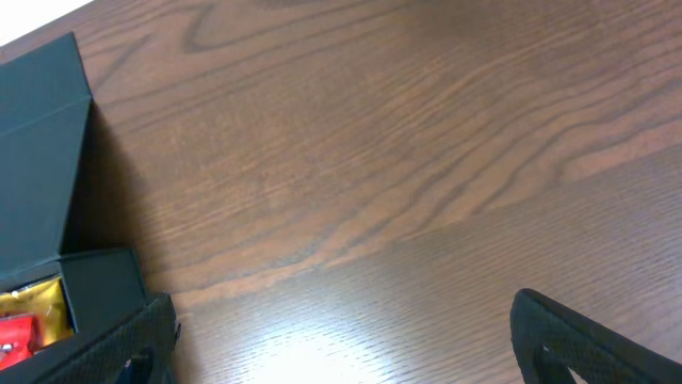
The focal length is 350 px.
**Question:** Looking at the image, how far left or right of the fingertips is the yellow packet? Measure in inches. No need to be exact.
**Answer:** left: 12

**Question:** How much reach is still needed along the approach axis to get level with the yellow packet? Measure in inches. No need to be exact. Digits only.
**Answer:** 7

